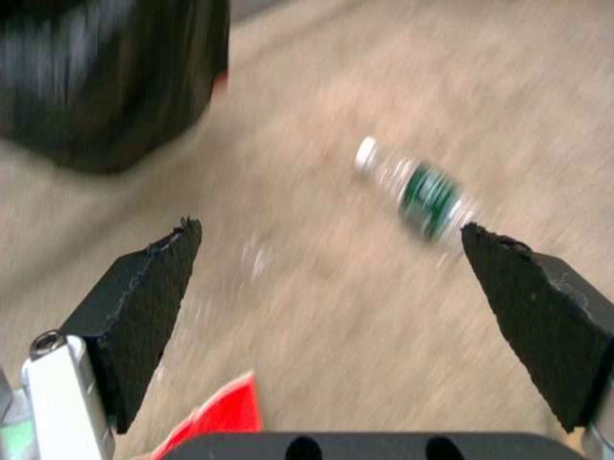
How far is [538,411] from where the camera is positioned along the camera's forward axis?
0.32 meters

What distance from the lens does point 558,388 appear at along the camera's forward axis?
7.9 cm

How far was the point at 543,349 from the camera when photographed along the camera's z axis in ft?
0.27

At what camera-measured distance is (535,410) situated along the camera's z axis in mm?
320

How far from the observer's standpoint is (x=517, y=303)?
93 mm

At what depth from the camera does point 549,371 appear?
0.269ft

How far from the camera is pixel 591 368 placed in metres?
0.07

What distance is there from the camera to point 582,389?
0.07 meters

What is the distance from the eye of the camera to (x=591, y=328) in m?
0.07
